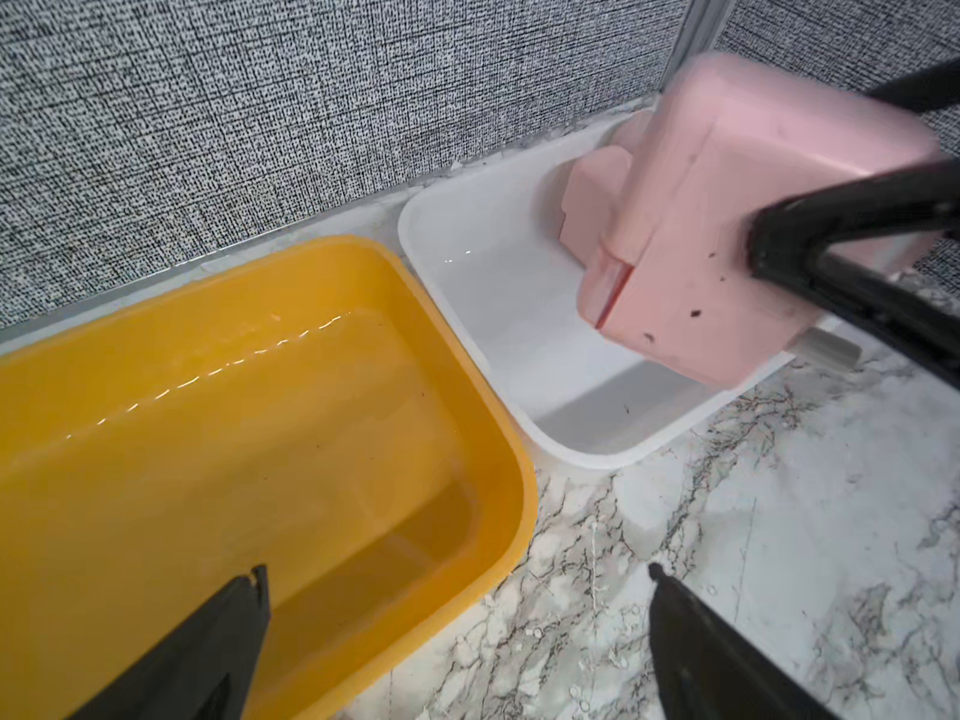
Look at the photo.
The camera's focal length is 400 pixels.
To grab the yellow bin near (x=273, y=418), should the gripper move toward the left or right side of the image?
left
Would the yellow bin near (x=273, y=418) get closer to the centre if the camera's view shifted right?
no
